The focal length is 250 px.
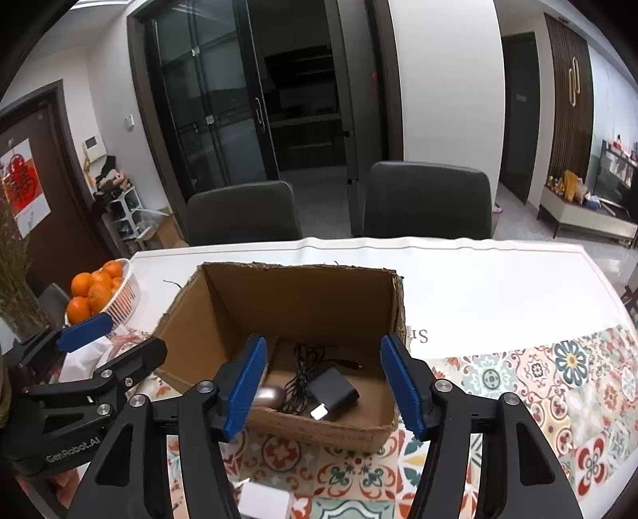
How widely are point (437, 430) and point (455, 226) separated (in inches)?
26.35

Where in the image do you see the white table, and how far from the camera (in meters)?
(498, 288), 0.369 meters

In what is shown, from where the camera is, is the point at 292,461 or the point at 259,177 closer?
the point at 292,461

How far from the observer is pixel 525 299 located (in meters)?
0.34

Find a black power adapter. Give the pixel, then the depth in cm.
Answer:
[333, 388], 25.4 cm

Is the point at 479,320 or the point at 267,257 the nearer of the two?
the point at 479,320

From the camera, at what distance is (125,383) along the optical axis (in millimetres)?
83

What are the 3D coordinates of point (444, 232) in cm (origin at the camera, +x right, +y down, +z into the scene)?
(34.3, -11.8, 62.4)

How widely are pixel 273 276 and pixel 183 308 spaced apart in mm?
110

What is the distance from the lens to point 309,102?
102.73 inches

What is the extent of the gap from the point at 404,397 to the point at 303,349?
0.26m

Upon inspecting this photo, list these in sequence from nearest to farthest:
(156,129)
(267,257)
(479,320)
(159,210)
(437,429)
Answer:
(437,429) < (479,320) < (267,257) < (156,129) < (159,210)

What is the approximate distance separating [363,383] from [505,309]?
27.6cm

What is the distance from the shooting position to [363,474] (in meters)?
0.20

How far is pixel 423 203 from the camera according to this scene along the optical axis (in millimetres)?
619

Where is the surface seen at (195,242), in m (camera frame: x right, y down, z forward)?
(-0.389, -0.099, 0.674)

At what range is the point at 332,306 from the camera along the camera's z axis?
269 millimetres

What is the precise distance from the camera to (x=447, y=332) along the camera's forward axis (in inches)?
12.90

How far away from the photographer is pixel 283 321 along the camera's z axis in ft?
1.02

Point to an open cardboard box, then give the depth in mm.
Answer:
[299,303], 277 mm
